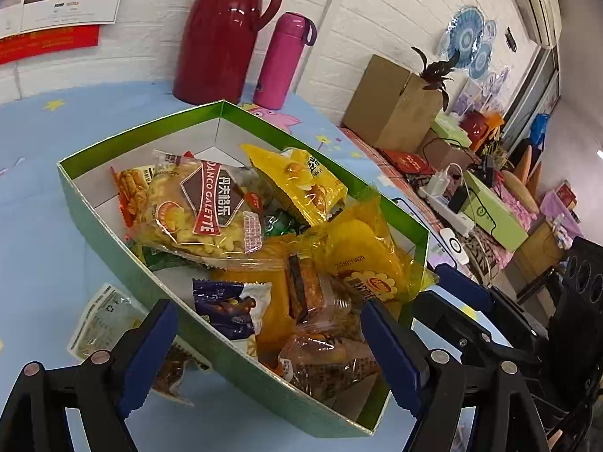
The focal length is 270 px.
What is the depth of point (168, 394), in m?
0.13
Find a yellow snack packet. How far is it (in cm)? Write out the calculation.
Pixel: (311, 190)
Opposite edges: (259, 147), (331, 211)
Size in pixels = sqrt((331 - 259)^2 + (211 - 147)^2) = 96 px
Physical size: about 7.6 cm
Depth = focal length * physical size / size in pixels = 270 * 7.6 / 96 = 21.4 cm
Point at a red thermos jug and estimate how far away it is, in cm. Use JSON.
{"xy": [225, 20], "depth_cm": 33.3}
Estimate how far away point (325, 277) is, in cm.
17.2
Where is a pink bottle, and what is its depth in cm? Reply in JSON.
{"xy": [294, 32], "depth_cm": 37.8}
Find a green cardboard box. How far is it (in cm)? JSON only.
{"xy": [213, 131], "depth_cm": 32.0}
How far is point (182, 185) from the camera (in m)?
0.18
